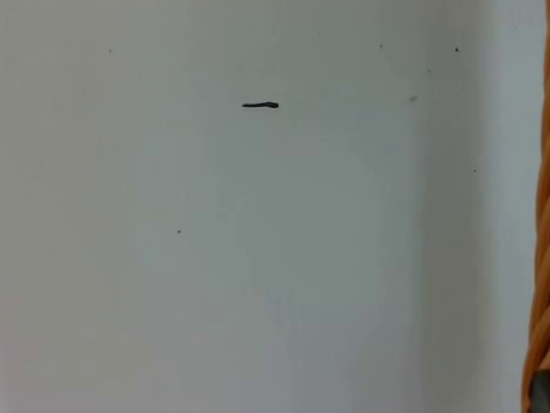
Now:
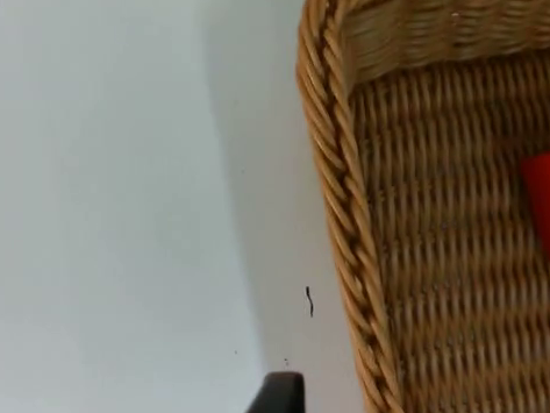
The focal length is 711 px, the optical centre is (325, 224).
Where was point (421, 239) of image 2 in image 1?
out of view
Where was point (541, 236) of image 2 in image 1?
out of view
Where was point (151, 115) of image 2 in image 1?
out of view
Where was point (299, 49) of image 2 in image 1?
out of view
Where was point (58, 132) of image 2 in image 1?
out of view
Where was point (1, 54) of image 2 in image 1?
out of view
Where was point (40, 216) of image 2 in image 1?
out of view
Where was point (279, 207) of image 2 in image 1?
out of view
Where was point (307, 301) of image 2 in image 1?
out of view
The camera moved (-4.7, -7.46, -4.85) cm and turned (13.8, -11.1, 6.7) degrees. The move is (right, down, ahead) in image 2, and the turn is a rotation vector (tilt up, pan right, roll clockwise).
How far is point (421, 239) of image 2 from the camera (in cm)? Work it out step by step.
Same point in image 1: out of view, so can't triangulate
Estimated depth: about 30.8 cm
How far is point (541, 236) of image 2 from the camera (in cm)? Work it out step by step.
Same point in image 1: out of view, so can't triangulate
Estimated depth: about 31.8 cm
